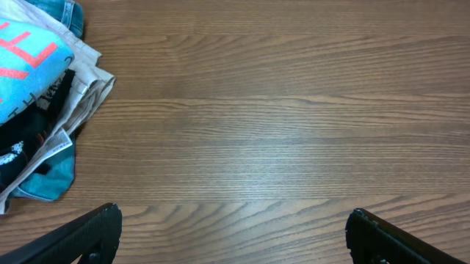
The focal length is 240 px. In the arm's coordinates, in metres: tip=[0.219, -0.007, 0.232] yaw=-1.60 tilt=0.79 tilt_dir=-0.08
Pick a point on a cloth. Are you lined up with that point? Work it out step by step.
Cloth: pixel (37, 56)
Where the gripper would land if lowered straight down: (225, 215)
Error right in the picture ≈ -0.186 m
Error up in the picture ≈ 0.142 m
Picture right, in the arm's axes = (cos(yaw), sin(yaw)) = (cos(-1.60), sin(-1.60)) = (-0.029, -1.000)
Picture up, in the arm's axes = (-sin(yaw), cos(yaw)) = (1.000, -0.029)
Move = error right × picture right + error up × picture up = -0.186 × (-0.029, -1.000) + 0.142 × (1.000, -0.029) = (0.147, 0.182) m
New position = tip + move = (0.219, -0.007) + (0.147, 0.182) = (0.366, 0.175) m
Distance to move = √(0.147² + 0.182²) = 0.234 m
Lined up (within 0.02 m)? 0.234 ≥ 0.02, so no
